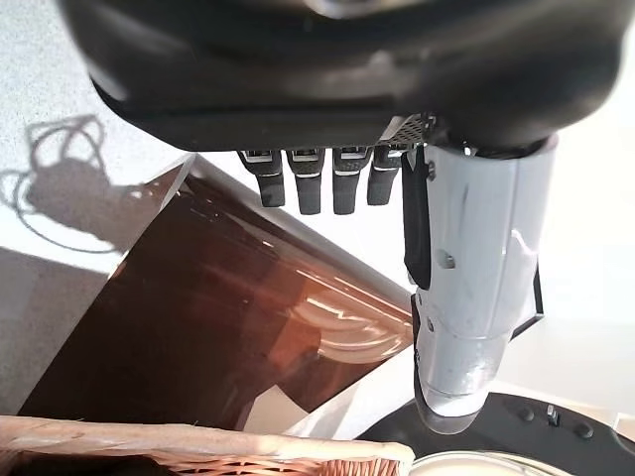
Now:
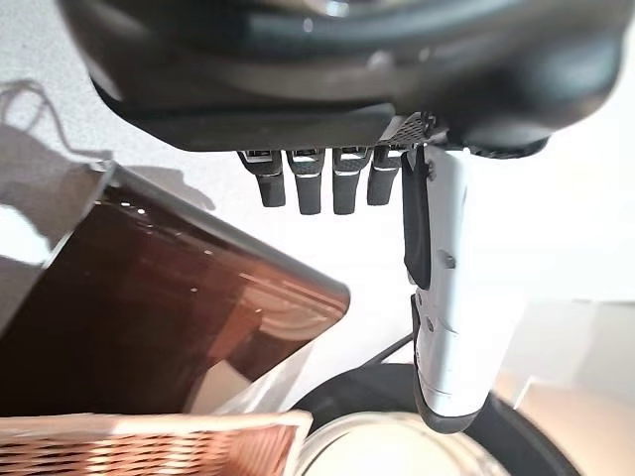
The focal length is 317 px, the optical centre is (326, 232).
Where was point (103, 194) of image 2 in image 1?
[183, 184]
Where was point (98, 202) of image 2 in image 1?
[179, 193]
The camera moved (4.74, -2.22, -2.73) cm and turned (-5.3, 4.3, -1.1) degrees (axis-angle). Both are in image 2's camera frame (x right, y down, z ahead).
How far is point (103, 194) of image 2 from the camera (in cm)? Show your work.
Same point in image 1: (183, 184)
Lens distortion: small
Corrected for the turn = (183, 184) rotated by (5.3, -4.3, 1.1) degrees = (151, 148)
Shift in x = 151 - 103 = 48 px
Pixels from centre = 151 - 326 = -175 px
Depth = (focal length · move right - pixels from centre · move ahead) / shift = (317 · 4.74 - (-175) · (-2.73)) / 48 = (1502.58 - 477.75) / 48 = 1024.83 / 48 = 21.4 cm
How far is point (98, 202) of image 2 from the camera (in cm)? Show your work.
Same point in image 1: (179, 193)
Lens distortion: small
Corrected for the turn = (179, 193) rotated by (5.3, -4.3, 1.1) degrees = (147, 157)
Shift in x = 147 - 98 = 49 px
Pixels from centre = 147 - 326 = -179 px
Depth = (focal length · move right - pixels from centre · move ahead) / shift = (317 · 4.74 - (-179) · (-2.73)) / 49 = (1502.58 - 488.67) / 49 = 1013.91 / 49 = 20.7 cm
